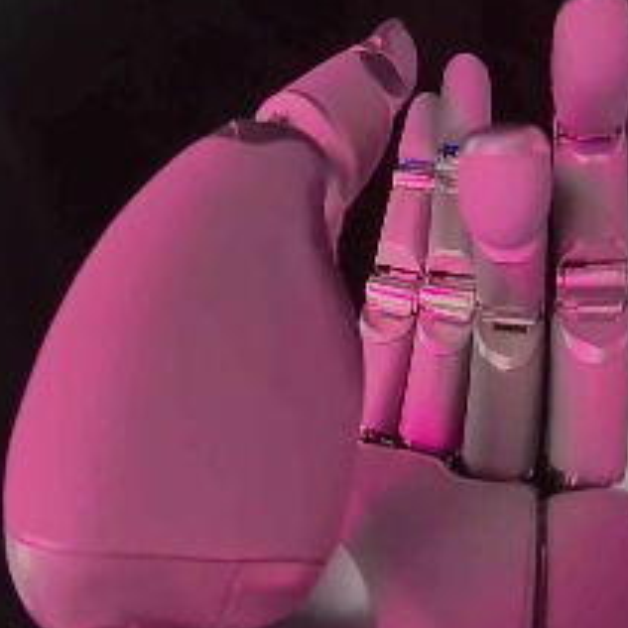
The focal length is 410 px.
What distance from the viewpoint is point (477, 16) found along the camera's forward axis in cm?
57.3

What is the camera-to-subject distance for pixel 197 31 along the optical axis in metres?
0.636

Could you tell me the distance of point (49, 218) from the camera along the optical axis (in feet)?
2.158

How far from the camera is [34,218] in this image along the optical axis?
2.171 feet

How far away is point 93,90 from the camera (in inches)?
25.95

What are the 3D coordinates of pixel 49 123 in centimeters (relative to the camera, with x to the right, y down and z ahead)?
(-53.7, -28.0, 66.8)

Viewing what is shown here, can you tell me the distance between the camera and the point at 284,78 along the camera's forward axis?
0.609 meters

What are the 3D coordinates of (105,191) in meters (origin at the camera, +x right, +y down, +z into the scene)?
(-0.370, -0.160, 0.645)

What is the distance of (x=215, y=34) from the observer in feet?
2.072

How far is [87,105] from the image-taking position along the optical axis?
0.659 meters

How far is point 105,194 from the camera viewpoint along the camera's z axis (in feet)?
2.114

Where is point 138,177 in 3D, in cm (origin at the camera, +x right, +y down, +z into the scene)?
(-30.2, -17.8, 63.4)
